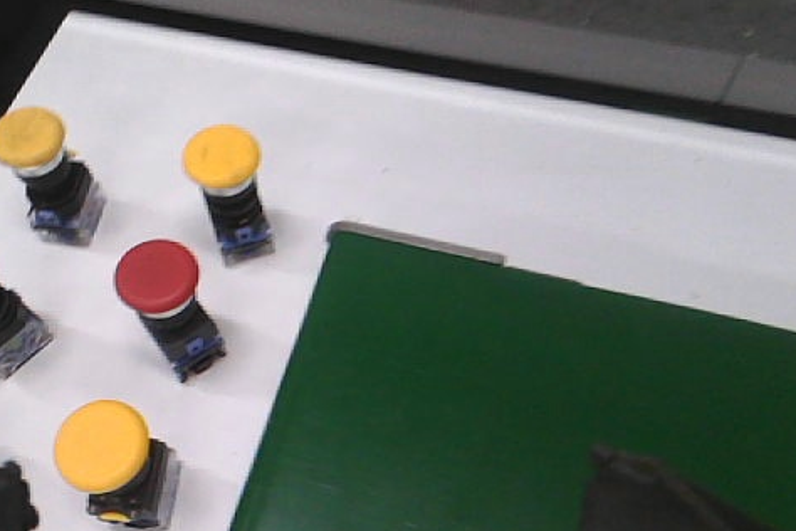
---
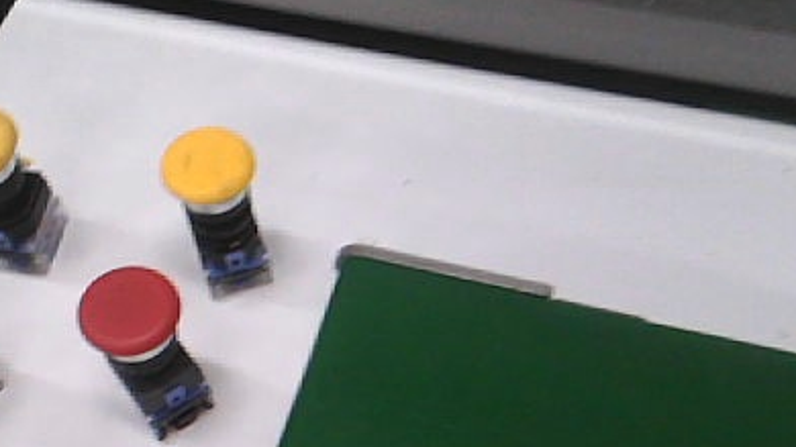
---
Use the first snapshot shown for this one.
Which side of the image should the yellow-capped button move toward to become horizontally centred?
right
